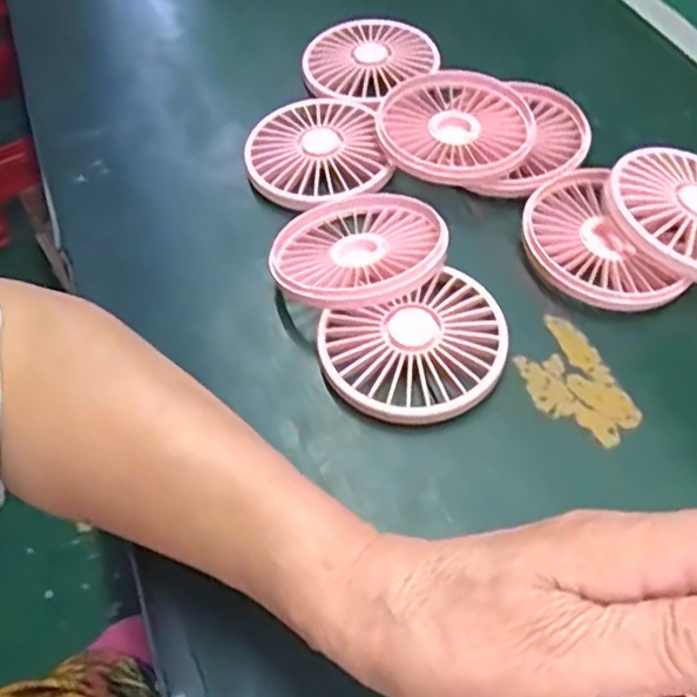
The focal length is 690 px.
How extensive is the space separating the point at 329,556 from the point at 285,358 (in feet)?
0.471

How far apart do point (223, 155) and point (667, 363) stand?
0.917 feet

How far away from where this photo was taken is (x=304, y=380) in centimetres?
32.2

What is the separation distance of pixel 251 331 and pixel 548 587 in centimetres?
20.8

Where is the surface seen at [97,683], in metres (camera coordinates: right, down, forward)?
(-0.151, 0.202, 0.413)

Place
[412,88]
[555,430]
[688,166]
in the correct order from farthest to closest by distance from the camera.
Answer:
[412,88] > [688,166] > [555,430]

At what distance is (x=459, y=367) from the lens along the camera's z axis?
12.39 inches

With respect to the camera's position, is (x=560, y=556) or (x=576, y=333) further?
(x=576, y=333)

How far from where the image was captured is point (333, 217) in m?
0.383

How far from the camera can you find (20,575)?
38.69 inches

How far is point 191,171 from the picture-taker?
409 mm

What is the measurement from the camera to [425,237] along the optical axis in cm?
34.8

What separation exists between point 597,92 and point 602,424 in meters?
0.246

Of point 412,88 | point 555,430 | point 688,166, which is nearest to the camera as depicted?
point 555,430

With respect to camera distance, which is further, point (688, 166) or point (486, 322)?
point (688, 166)

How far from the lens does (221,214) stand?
1.281 feet

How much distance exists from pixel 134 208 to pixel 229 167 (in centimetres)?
6.2

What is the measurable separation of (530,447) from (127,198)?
0.879 ft

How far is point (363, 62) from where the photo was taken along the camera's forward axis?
44.9 cm

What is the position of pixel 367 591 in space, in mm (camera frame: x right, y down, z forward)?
(5, 67, 188)

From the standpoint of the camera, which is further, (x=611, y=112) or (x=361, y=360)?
(x=611, y=112)

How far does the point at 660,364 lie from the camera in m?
0.321

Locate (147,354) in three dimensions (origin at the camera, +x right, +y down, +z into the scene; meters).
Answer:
(-0.076, 0.002, 0.258)
